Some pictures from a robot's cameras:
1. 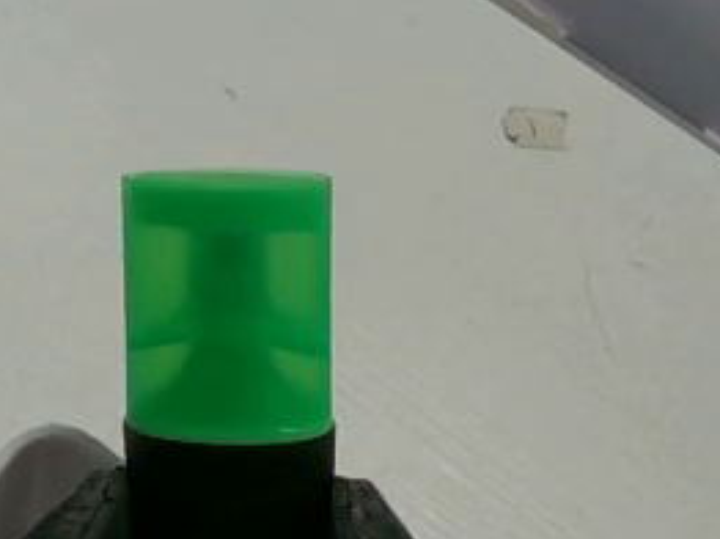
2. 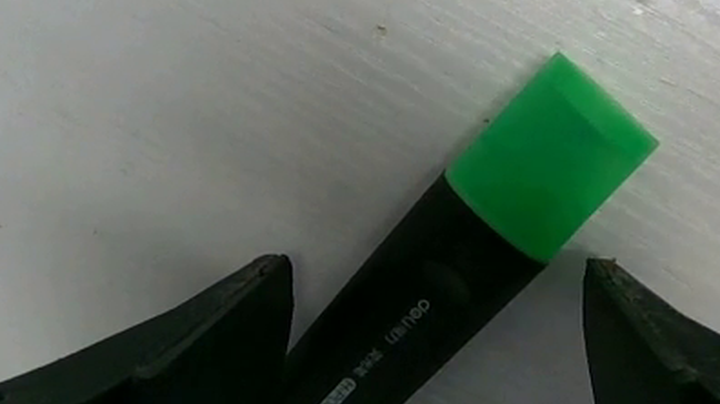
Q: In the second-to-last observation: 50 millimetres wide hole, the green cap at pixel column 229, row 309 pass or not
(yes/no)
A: Yes.
